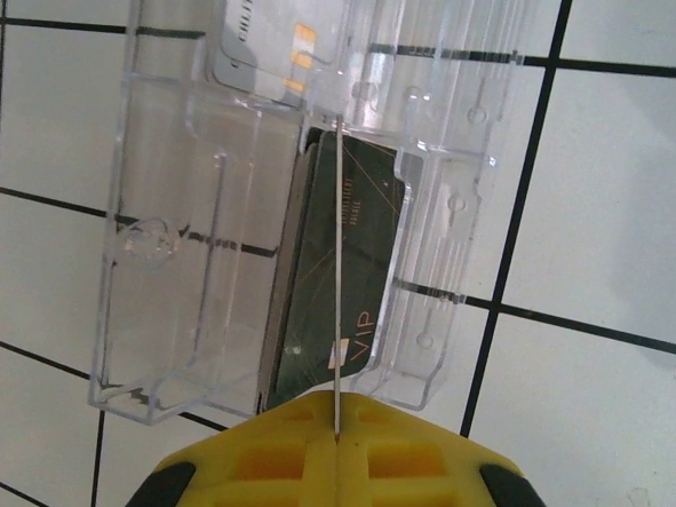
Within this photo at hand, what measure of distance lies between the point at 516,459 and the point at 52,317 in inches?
10.53

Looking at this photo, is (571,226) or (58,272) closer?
(571,226)

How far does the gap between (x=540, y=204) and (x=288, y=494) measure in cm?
16.1

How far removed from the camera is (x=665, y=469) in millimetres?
180

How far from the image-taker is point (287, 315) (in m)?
0.139

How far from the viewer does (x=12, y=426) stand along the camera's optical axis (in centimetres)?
29.1

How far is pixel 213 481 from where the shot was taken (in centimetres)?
6.0

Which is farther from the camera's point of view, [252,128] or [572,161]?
[252,128]

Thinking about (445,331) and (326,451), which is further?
(445,331)

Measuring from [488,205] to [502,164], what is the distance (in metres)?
0.017

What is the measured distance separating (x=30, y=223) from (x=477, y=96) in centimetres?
26.2

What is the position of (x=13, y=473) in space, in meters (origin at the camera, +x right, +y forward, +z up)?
(-0.218, 0.295, -0.147)

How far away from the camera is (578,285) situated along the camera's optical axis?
18.2 cm

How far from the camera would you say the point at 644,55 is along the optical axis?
0.168 meters

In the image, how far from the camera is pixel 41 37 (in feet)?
0.824

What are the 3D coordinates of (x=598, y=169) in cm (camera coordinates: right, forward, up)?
(10.1, 17.6, 3.2)

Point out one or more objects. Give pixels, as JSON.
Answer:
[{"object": "clear tray", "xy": [162, 261]}]

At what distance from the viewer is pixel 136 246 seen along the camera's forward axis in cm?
24.6
